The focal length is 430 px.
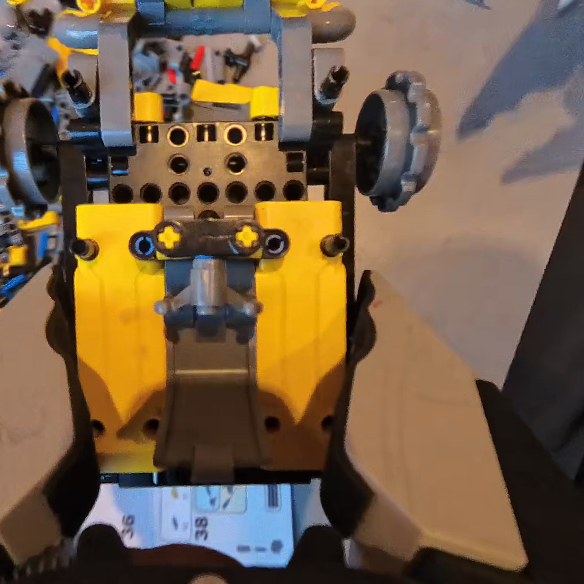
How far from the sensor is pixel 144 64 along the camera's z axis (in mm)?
261

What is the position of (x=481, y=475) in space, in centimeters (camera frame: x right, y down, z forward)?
(2.9, 3.0, 7.4)

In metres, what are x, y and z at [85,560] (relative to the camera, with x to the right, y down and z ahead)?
(-0.027, 0.036, 0.051)

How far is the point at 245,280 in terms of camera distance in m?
0.112

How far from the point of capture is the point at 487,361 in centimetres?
27.3

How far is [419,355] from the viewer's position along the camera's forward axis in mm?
99

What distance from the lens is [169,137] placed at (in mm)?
115

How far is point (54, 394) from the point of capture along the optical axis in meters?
0.074

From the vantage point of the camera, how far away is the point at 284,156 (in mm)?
121

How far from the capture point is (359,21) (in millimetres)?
286

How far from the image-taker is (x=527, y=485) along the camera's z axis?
0.074m

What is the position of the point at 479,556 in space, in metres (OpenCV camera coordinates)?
(0.024, 0.036, 0.063)
